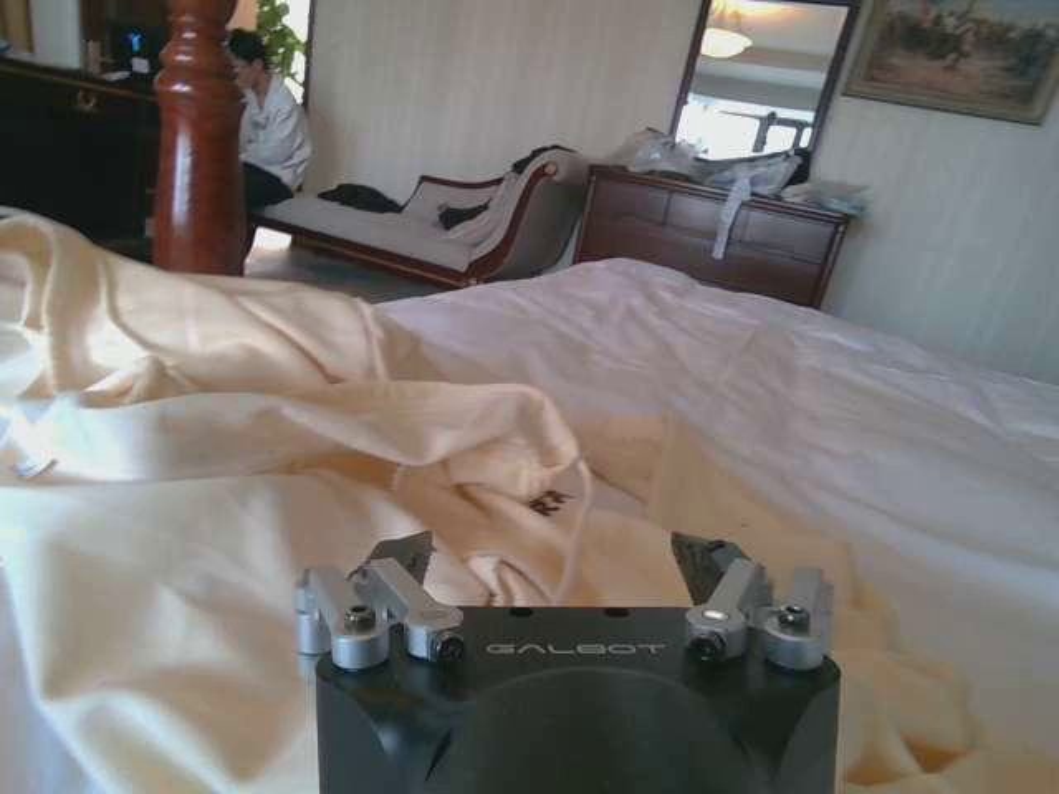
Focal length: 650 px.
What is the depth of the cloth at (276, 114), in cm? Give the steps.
True size ≈ 51.0 cm
Opposite edges: (276, 75), (276, 174)
Size in pixels = 174 - 75 = 99 px
Depth = focal length * true size / size in pixels = 650 * 51.0 / 99 = 334.8 cm
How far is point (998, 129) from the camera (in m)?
2.788
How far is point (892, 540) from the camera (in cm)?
47.2
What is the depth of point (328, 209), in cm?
351.7
